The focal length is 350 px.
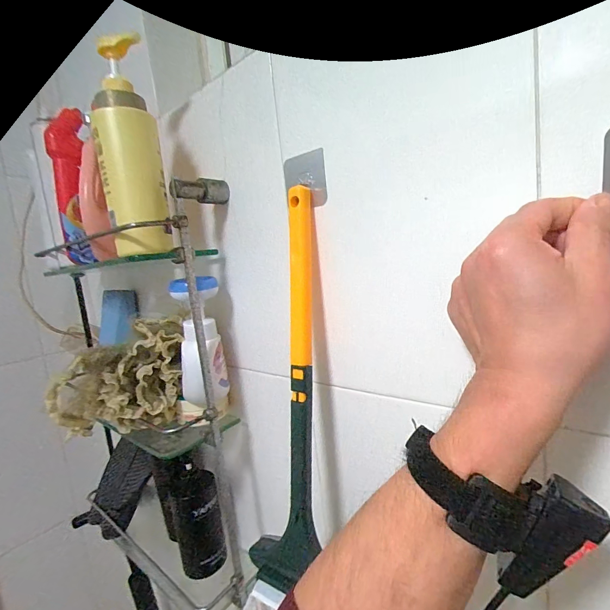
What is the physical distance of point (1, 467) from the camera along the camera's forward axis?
80.0 cm

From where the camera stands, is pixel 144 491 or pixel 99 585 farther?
pixel 99 585

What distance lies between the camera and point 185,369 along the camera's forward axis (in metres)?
0.484

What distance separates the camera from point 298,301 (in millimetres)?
379

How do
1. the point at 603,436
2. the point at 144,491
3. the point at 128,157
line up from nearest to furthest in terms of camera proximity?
the point at 603,436 < the point at 128,157 < the point at 144,491

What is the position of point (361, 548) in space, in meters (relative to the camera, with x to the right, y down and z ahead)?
(0.033, 0.144, 0.206)

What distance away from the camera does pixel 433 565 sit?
0.191 metres

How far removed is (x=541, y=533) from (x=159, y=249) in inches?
17.82

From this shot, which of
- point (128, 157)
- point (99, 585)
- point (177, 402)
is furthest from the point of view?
point (99, 585)

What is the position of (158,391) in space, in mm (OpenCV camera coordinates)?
(-202, 119, 479)

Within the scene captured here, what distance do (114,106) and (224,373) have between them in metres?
0.365

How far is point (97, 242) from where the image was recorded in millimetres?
504

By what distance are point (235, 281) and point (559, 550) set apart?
0.441 meters

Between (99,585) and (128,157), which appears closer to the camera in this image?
(128,157)

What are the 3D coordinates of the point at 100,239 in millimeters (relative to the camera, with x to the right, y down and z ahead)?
(-300, -96, 511)

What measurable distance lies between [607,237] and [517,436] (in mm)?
129

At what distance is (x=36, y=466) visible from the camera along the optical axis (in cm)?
84.3

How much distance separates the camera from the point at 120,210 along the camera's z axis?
0.418 m

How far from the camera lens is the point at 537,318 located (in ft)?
0.644

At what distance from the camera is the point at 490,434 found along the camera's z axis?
0.194 m

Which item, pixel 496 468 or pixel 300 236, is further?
pixel 300 236

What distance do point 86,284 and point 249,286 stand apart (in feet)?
1.390

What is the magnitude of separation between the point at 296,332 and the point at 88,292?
0.589 m
